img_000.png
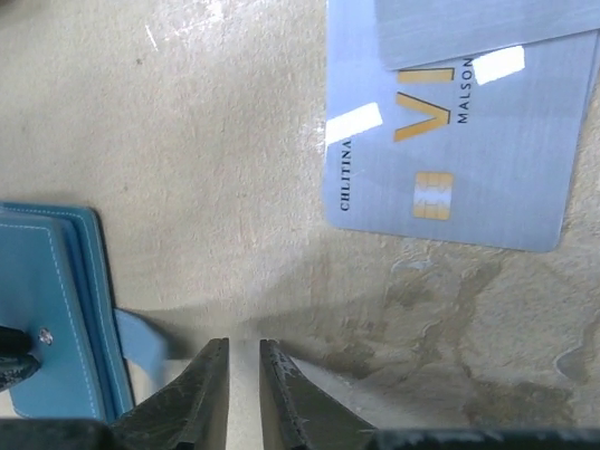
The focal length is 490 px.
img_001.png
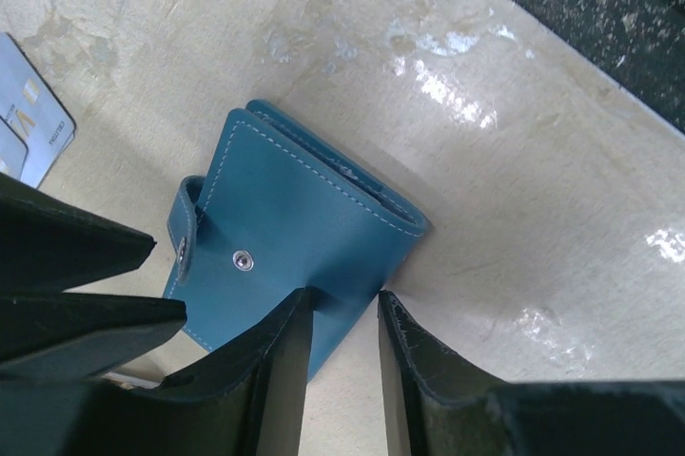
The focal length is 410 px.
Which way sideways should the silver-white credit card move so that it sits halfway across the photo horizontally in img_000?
Left.
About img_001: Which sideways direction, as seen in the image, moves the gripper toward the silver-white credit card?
Left.
